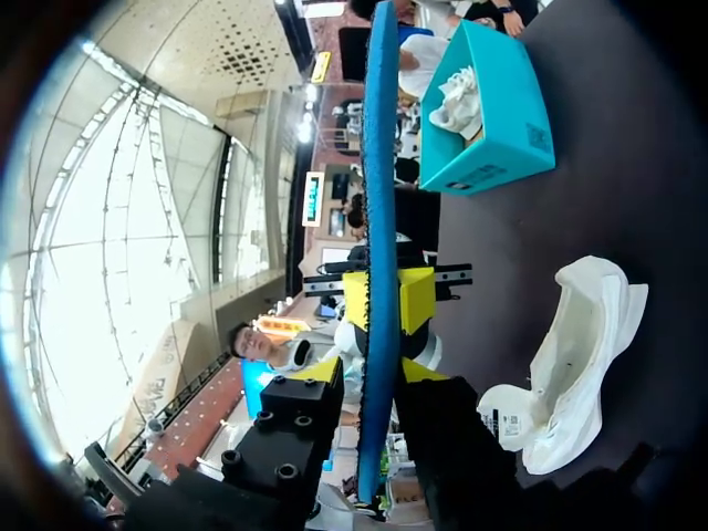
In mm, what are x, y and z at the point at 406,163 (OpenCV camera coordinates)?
(443, -1305, 2553)

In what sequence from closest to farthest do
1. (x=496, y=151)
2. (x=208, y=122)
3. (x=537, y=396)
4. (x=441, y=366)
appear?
(x=537, y=396)
(x=496, y=151)
(x=441, y=366)
(x=208, y=122)

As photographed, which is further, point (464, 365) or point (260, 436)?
point (464, 365)

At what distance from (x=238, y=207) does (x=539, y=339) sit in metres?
6.850

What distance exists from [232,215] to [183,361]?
3.975 m

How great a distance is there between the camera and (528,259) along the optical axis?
34.3 centimetres

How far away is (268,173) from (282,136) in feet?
3.936

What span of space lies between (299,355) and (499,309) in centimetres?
96.3

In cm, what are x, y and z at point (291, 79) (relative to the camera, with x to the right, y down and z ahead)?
(-214.3, -530.6, 448.6)

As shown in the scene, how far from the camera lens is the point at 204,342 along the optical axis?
422.7 centimetres

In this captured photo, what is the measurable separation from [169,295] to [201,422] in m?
2.975

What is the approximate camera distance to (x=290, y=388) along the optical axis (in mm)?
74

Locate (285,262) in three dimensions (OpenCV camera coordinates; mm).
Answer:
(-2807, -319, 7487)

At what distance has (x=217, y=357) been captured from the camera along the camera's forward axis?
451.5 centimetres

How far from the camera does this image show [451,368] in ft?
2.074

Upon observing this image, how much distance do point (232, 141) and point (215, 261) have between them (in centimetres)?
333.2

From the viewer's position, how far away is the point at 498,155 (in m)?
0.279

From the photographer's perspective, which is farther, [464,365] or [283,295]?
[283,295]

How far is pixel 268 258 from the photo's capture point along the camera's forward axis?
703.8 centimetres

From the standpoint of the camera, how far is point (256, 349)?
40.12 inches

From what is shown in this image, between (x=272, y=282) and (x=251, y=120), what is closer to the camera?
(x=251, y=120)

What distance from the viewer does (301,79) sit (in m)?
4.579

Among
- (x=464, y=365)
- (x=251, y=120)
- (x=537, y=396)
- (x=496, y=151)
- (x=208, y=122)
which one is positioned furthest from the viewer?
(x=251, y=120)
